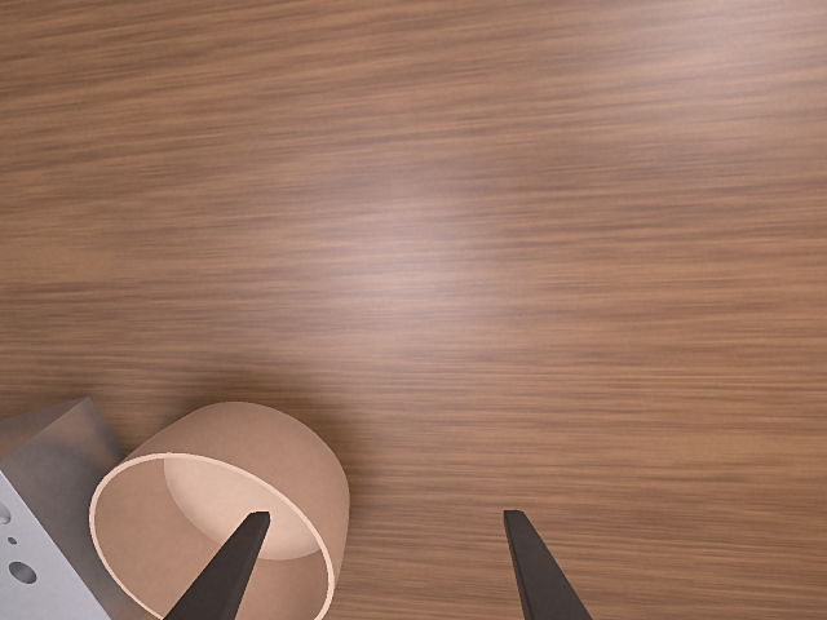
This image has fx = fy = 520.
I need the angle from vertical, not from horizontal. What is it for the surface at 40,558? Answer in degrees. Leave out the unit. 90
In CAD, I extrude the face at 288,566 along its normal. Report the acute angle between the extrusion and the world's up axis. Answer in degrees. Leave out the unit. 76
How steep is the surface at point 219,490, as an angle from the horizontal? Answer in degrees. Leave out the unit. 0
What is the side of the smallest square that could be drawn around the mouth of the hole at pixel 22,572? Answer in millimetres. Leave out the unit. 18
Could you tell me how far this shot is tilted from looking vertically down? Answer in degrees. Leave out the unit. 25
